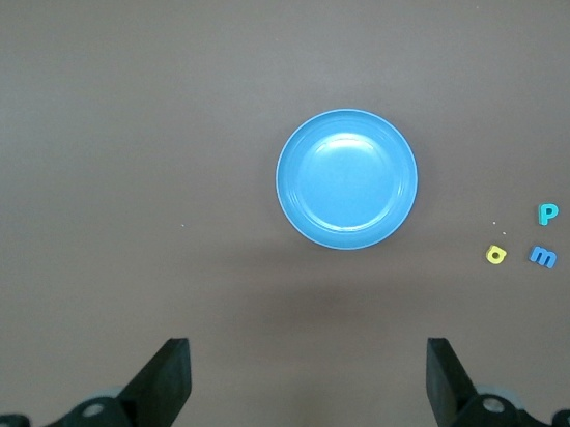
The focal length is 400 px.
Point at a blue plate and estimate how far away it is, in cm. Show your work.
Pixel: (346, 169)
Edge pixels: (296, 229), (396, 129)
Size in the image = sqrt((396 - 296)**2 + (229 - 129)**2) = 141 px
Physical size ~ 19.8 cm
Distance from the camera = focal length * physical size / size in the image = 400 * 19.8 / 141 = 56.2 cm
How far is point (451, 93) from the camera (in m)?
0.57
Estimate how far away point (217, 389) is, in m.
0.62
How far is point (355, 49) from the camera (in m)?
0.57
